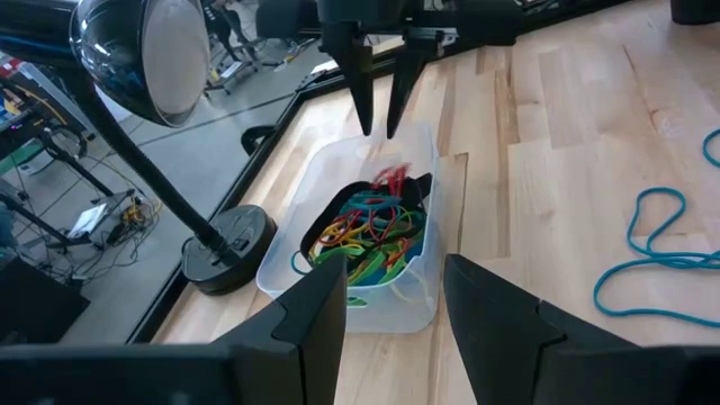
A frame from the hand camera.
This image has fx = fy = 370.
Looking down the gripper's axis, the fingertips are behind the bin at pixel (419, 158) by 357 mm.
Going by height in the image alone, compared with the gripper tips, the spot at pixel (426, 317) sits lower.
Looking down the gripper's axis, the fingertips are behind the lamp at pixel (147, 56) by 193 mm.
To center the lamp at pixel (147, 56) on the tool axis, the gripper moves 171 mm to the left and 68 mm up.
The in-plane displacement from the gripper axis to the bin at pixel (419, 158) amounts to 59 mm to the right and 45 mm down.
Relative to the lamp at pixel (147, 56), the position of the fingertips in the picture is lower.
